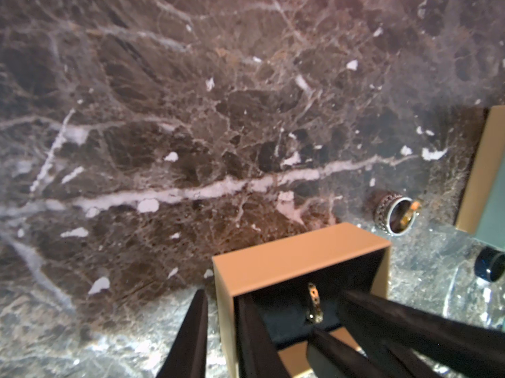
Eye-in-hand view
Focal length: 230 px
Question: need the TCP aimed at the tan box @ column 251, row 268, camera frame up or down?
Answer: up

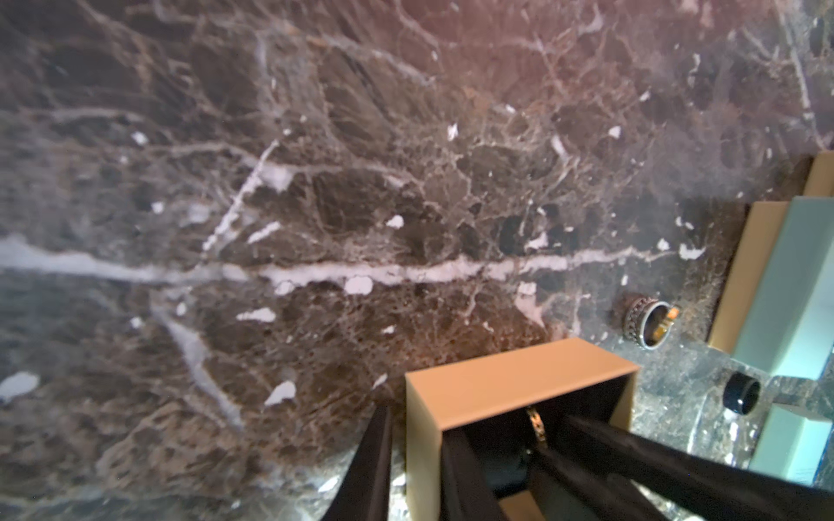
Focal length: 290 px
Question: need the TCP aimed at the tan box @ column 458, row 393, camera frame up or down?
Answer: up

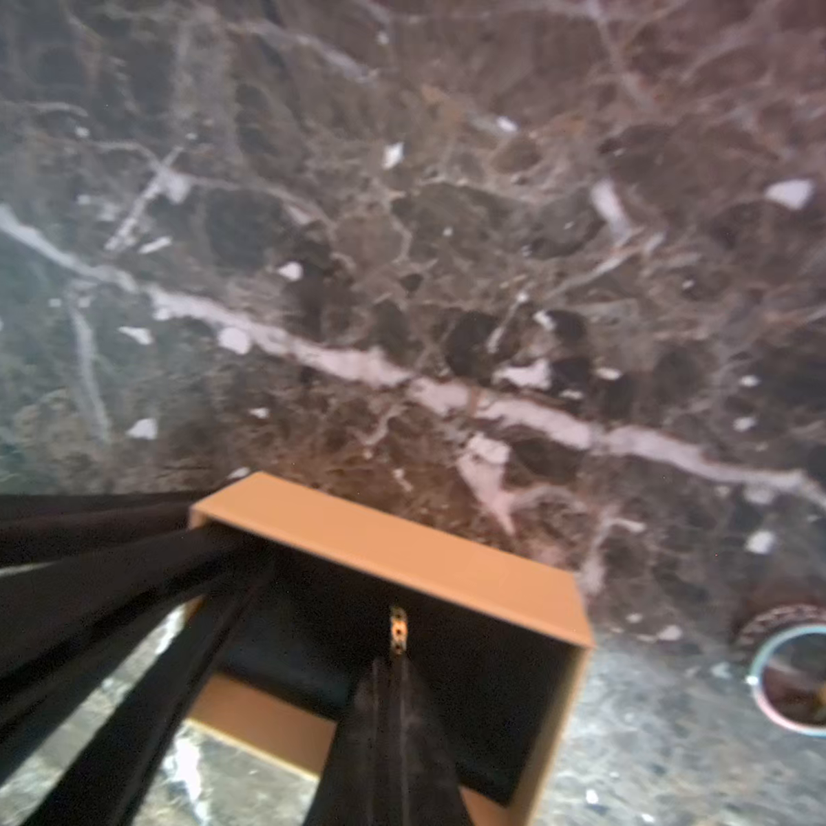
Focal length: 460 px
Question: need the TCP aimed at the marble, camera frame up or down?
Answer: up

